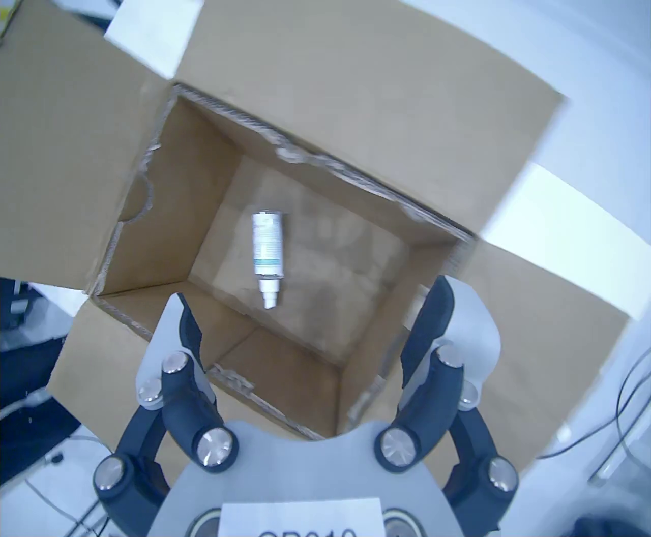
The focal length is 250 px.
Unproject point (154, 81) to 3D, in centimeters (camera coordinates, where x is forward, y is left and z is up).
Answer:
(20.2, 15.4, 16.8)

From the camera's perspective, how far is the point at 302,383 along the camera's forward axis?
29.1cm

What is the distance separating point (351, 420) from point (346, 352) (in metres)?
0.145

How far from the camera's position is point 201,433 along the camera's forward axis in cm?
5.5

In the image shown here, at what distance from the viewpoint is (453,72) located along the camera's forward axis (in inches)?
6.93

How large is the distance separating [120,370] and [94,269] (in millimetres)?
104

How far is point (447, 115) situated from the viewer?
18.2cm

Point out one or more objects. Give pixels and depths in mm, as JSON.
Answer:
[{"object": "open box", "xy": [355, 76], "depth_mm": 187}, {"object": "bottle", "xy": [266, 249], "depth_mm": 333}]

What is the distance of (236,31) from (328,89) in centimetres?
9.9

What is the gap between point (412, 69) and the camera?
0.180 meters

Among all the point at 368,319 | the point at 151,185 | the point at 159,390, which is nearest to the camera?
the point at 159,390

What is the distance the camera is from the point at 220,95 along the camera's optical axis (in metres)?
0.205

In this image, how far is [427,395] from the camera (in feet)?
0.217

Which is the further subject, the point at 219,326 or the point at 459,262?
the point at 219,326

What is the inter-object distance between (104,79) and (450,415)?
0.985 ft

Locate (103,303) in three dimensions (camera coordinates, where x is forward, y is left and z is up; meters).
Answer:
(0.242, 0.232, -0.036)

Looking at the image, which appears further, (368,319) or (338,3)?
(368,319)

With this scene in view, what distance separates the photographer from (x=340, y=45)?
7.26 inches
